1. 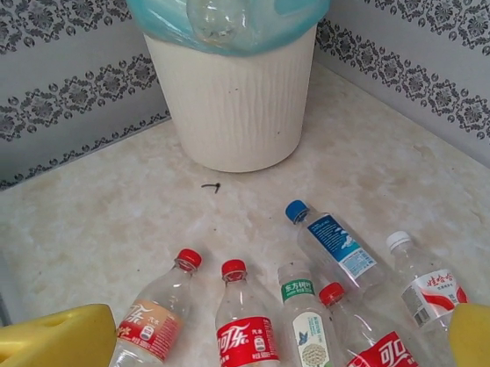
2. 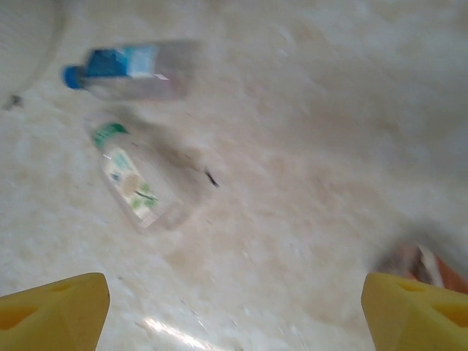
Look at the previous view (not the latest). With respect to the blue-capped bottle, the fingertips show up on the left side of the frame.
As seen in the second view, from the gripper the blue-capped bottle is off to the left.
